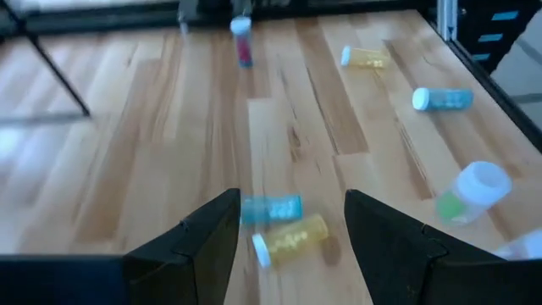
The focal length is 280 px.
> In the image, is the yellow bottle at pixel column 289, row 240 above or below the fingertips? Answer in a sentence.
The yellow bottle at pixel column 289, row 240 appears below the fingertips in the image.
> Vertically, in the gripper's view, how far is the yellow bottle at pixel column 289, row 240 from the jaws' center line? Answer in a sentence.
Shift 99 millimetres down to line up.
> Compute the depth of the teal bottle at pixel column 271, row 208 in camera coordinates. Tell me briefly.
Maybe 248 millimetres.
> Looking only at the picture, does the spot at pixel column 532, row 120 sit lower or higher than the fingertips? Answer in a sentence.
In the picture, the spot at pixel column 532, row 120 appears higher than the fingertips.
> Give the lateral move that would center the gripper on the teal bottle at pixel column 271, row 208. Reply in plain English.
Roughly 12 millimetres left for the teal bottle at pixel column 271, row 208.
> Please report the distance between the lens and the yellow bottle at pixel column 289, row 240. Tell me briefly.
Approximately 243 millimetres.
